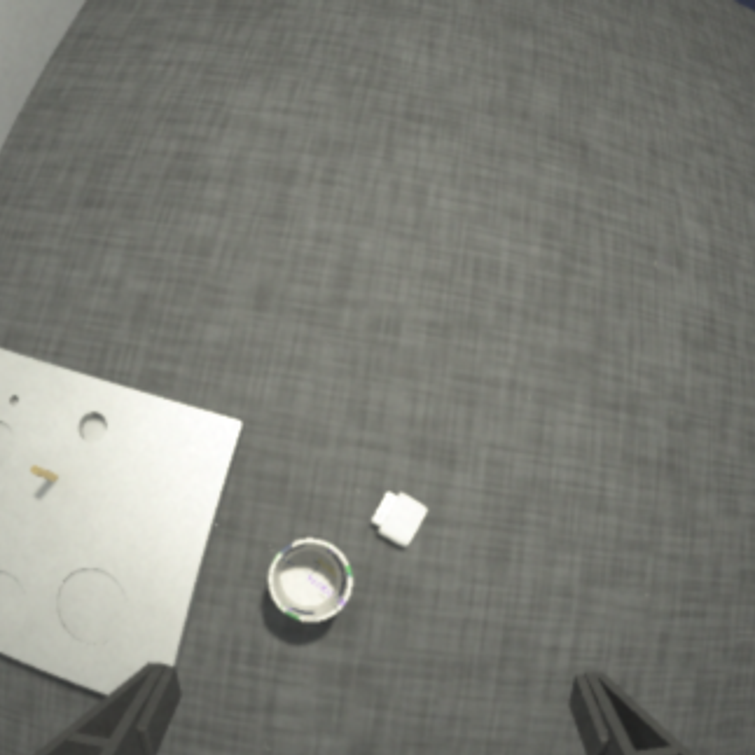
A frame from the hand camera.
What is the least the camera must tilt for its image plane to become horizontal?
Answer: 19°
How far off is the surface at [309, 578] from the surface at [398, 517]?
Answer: 68 mm
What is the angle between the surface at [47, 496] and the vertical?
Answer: 90°
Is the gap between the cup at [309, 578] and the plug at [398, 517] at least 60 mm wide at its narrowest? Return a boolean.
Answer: false
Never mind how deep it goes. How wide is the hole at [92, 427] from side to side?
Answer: 20 mm
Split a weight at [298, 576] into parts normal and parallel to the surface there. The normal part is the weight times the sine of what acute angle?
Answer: 89°
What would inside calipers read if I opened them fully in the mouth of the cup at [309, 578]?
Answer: 43 mm
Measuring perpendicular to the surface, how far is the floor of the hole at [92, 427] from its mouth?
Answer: 10 mm
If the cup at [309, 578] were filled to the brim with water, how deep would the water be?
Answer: 40 mm
